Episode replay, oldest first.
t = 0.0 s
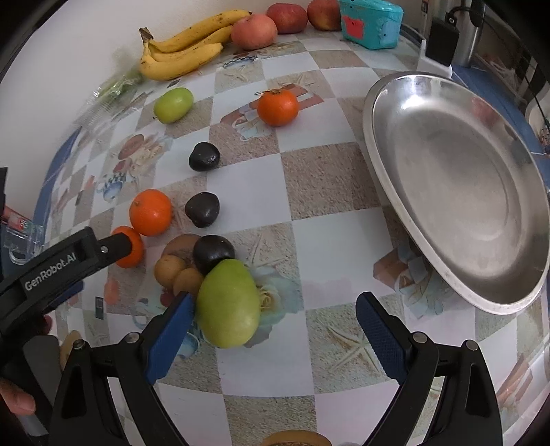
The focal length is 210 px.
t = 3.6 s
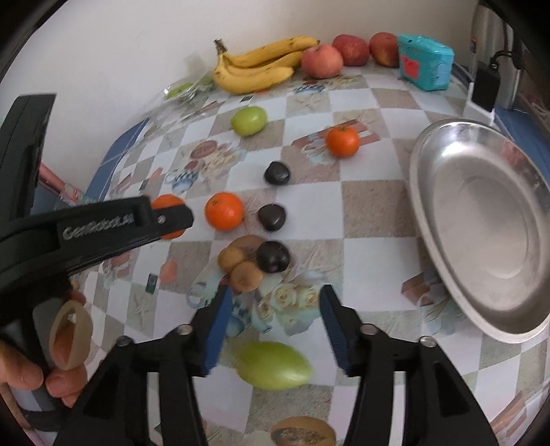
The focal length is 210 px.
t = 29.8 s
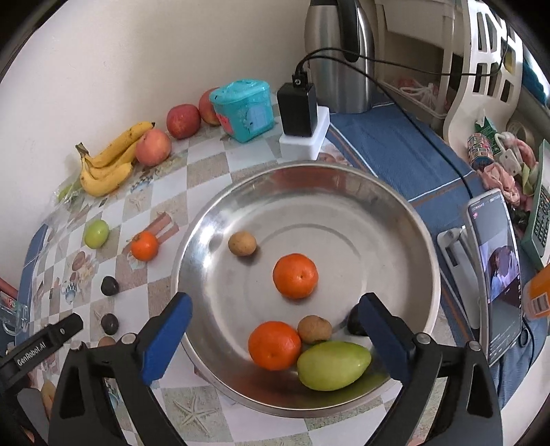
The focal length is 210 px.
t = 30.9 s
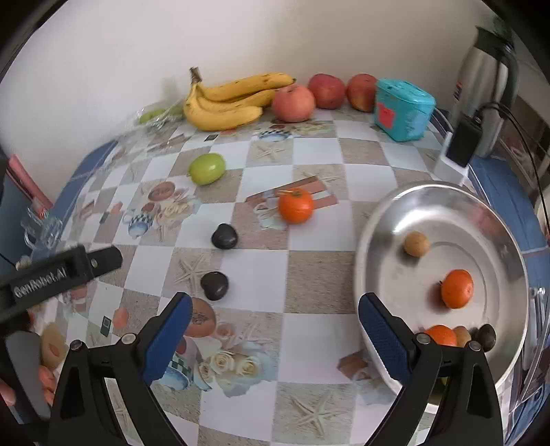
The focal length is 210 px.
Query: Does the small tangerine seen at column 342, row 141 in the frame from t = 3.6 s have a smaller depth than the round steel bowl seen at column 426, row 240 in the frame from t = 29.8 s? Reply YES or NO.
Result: NO
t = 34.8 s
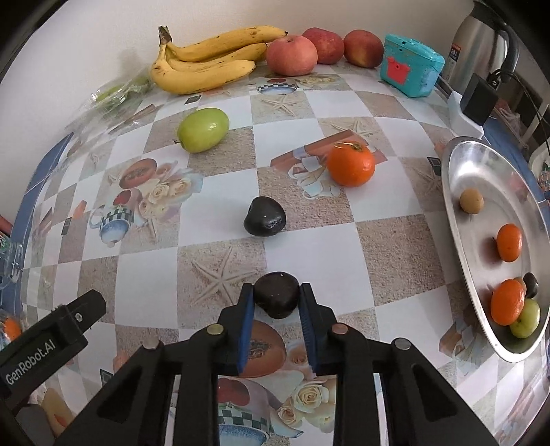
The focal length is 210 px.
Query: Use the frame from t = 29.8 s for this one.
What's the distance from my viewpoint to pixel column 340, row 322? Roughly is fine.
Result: 16 cm
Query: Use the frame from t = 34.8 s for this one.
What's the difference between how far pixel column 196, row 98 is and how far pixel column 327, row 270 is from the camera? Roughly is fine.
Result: 10 cm
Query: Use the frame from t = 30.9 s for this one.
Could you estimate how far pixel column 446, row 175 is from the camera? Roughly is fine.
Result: 21 cm
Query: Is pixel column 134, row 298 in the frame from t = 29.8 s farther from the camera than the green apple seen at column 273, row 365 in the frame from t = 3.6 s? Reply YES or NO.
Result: YES
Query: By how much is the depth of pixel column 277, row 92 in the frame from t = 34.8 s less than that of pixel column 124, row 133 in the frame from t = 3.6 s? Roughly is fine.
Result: 35 cm
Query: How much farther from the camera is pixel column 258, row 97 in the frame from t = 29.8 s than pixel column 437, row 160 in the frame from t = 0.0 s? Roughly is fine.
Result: 12 cm
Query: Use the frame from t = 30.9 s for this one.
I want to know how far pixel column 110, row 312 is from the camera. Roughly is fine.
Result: 19 cm
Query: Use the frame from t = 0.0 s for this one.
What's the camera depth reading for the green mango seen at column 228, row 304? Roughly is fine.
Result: 11 cm
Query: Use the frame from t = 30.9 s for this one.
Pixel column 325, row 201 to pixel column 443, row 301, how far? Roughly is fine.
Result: 17 cm
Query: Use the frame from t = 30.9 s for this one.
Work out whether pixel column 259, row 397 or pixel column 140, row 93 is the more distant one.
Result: pixel column 140, row 93
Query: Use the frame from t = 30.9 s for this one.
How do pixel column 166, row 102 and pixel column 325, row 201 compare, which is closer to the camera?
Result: pixel column 325, row 201
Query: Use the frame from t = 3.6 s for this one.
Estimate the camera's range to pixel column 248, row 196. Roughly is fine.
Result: 23 cm
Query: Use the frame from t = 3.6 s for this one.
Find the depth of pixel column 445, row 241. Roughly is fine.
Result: 14 cm
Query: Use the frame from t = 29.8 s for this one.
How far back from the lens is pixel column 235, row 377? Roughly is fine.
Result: 13 cm
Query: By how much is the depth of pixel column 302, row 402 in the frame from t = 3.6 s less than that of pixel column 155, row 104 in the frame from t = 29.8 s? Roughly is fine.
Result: 22 cm
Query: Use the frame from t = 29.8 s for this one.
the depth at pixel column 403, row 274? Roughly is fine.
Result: 16 cm
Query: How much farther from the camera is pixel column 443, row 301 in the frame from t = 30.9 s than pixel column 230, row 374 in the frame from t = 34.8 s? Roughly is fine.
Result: 8 cm
